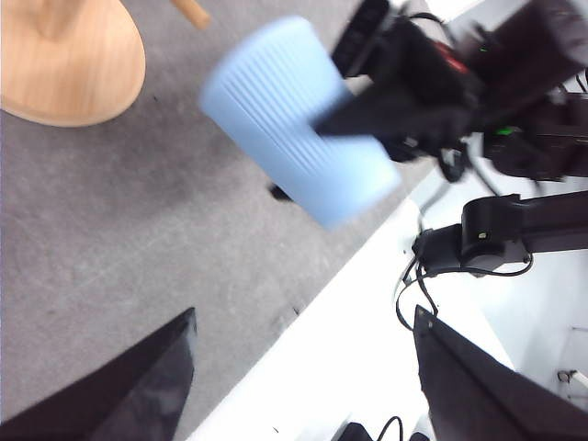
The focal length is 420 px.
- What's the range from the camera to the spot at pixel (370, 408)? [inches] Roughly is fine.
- About 18 inches
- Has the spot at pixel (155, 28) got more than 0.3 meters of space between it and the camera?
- Yes
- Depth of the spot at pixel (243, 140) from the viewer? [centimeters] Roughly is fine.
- About 23 centimeters
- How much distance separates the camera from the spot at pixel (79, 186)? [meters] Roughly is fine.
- About 0.34 meters
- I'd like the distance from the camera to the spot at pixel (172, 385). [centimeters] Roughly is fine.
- About 10 centimeters
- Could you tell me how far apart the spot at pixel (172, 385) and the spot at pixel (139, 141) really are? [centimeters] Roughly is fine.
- About 32 centimeters
